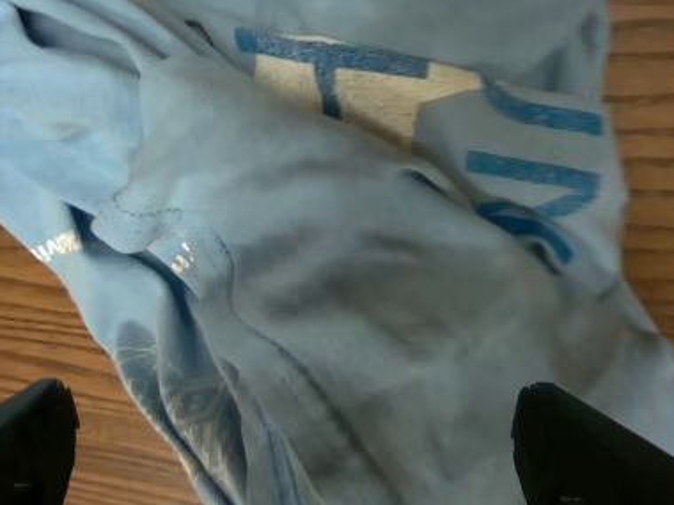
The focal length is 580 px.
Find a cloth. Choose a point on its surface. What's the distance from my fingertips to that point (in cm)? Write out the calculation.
Where the fingertips would meet: pixel (291, 412), depth ≈ 9.5 cm
Cloth: pixel (330, 284), depth ≈ 13.9 cm
Ahead = object depth − fingertip depth = 13.9 − 9.5 = 4.4 cm
Right of the fingertips ≈ 0.9 cm
Down from the fingertips ≈ -1.5 cm
Straight-line distance = √(ahead² + right² + down²) = √(4.4² + 0.9² + (-1.5)²) = 4.7 cm
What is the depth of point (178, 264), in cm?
18.2
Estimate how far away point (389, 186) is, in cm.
13.5
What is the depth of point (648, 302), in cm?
17.5
